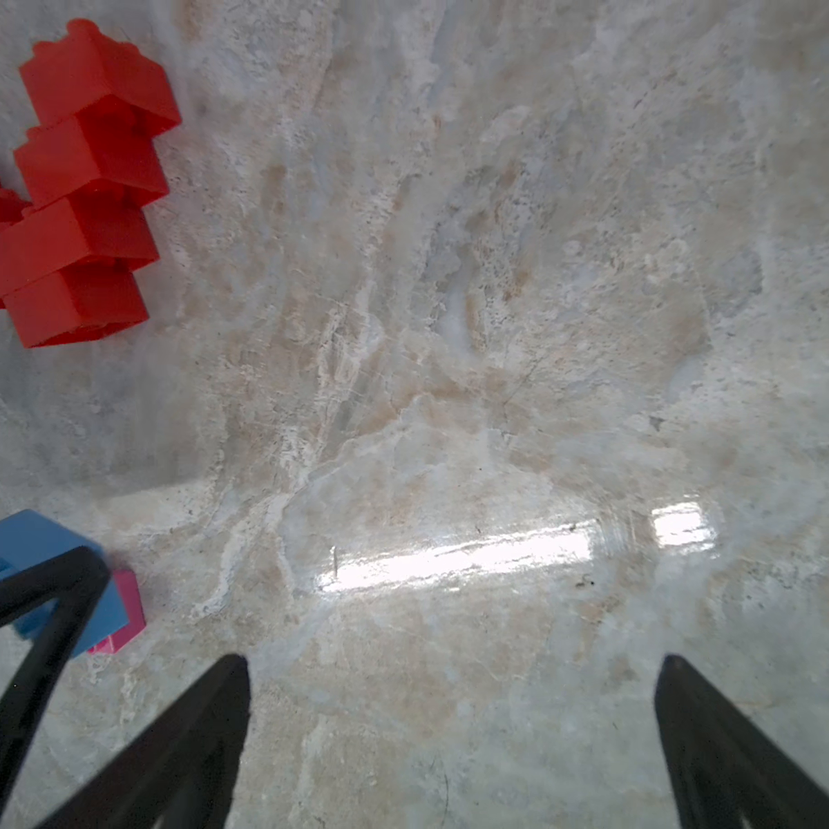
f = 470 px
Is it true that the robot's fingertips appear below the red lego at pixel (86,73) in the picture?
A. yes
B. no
A
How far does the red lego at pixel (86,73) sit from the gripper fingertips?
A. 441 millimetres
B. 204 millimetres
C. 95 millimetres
B
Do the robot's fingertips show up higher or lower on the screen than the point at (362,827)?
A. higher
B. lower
A
